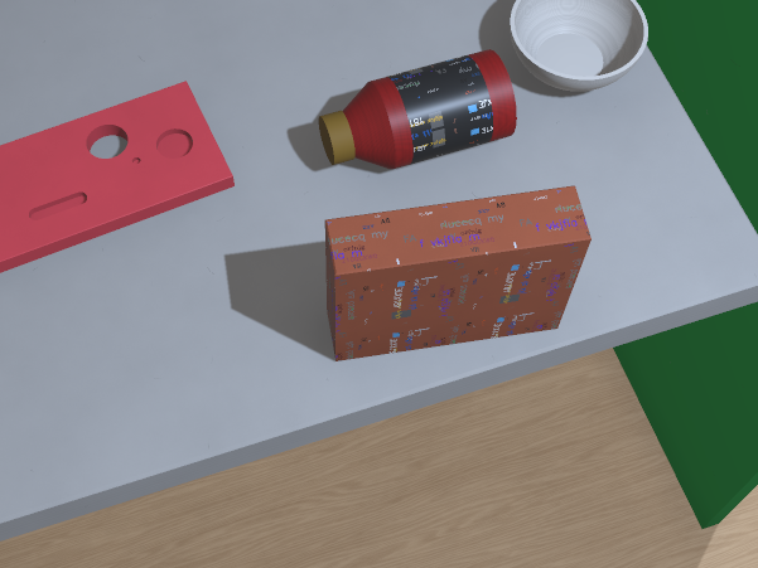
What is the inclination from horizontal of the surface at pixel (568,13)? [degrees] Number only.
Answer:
50
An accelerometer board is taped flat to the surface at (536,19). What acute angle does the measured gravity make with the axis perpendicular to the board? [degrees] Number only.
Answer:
53
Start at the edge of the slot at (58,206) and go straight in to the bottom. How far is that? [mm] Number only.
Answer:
4
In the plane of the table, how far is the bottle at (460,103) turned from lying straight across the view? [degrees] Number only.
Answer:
20
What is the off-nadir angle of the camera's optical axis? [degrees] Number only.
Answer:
29
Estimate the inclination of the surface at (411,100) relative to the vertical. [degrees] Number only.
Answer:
76
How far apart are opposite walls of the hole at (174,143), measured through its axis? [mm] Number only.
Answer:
22
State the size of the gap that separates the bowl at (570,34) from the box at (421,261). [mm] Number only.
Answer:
122
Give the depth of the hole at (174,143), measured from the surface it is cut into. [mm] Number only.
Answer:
5
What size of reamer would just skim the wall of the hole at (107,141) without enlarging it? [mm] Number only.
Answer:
25
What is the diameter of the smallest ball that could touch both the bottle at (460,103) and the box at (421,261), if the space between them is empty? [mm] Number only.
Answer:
78
